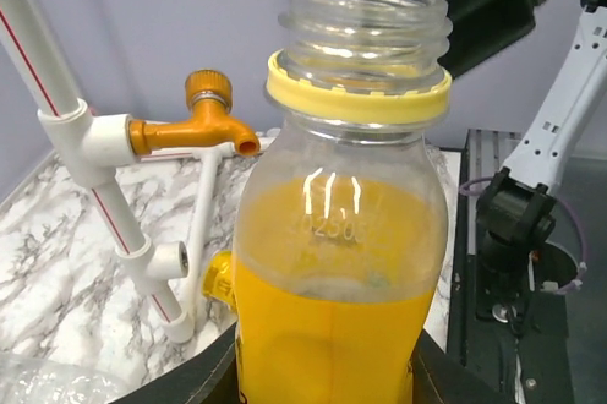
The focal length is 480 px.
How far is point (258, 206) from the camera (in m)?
0.09
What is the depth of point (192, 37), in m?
0.81
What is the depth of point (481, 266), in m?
0.66
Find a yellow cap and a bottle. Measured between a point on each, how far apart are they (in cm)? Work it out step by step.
Yellow cap: at (329, 104), depth ≈ 6.9 cm
Bottle: at (340, 233), depth ≈ 7.8 cm
Offset in the image plane ≈ 1.8 cm
Depth offset = 7.8 − 6.9 = 0.9 cm
Distance = √(offset in the image plane² + depth offset²) = √(1.8² + 0.9²) = 2.0 cm
